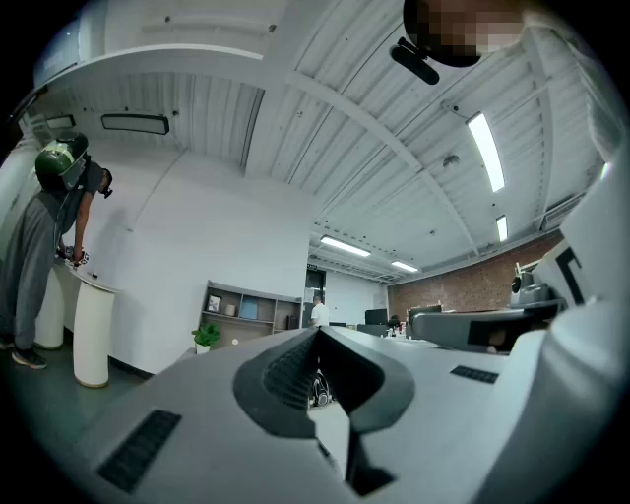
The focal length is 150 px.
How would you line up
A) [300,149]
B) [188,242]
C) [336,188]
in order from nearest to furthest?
1. [188,242]
2. [300,149]
3. [336,188]

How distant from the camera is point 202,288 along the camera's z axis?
1127mm

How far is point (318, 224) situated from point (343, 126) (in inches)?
73.29

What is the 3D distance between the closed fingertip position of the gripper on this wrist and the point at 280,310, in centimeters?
143.0

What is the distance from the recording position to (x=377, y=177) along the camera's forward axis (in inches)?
71.68

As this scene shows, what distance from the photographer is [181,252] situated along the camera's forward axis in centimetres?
112.2

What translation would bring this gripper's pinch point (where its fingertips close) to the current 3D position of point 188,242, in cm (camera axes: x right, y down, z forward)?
(-123.2, -15.8, 107.1)

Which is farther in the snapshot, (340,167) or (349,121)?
(340,167)

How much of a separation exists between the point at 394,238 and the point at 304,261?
240.9cm

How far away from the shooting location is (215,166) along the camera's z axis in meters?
1.560

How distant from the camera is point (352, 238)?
129.54 inches

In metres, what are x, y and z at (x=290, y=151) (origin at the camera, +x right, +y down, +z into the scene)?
(-0.292, -1.251, 1.587)

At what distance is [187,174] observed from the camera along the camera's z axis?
1349 mm

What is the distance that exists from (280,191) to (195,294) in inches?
62.35

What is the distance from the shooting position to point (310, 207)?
2.066 metres

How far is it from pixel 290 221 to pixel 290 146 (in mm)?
932

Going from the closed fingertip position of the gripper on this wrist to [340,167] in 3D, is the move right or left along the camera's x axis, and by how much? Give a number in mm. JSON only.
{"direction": "right", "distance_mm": 320}

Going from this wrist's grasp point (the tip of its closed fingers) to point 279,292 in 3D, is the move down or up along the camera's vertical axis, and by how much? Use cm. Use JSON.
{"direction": "down", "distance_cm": 34.9}

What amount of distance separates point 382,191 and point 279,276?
1888mm

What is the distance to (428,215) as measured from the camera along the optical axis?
229.1 centimetres

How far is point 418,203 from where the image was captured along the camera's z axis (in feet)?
6.873

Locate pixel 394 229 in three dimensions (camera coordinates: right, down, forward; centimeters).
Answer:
(164.1, -48.8, 283.3)

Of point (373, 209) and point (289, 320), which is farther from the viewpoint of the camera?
point (373, 209)

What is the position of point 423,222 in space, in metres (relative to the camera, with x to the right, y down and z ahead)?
(2.138, -0.599, 2.502)

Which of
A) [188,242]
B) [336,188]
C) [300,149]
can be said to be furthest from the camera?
[336,188]

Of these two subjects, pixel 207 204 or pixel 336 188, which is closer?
pixel 207 204

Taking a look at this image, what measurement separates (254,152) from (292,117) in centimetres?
56.2
